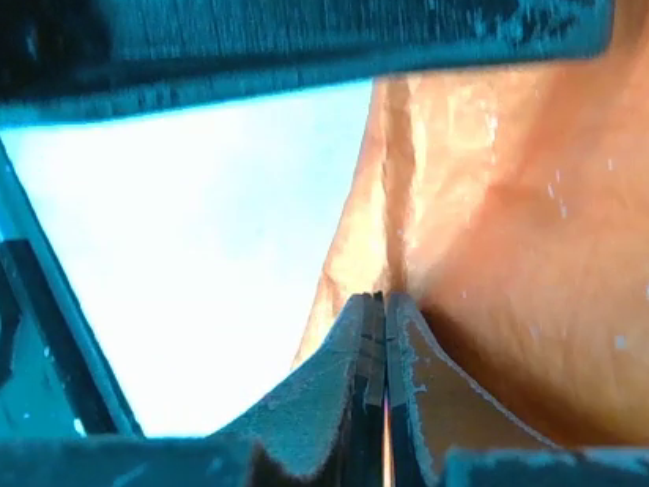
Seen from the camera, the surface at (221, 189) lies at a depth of 8.3 in.
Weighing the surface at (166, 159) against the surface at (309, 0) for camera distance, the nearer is the surface at (309, 0).
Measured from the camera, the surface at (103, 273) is 11.2 in away.
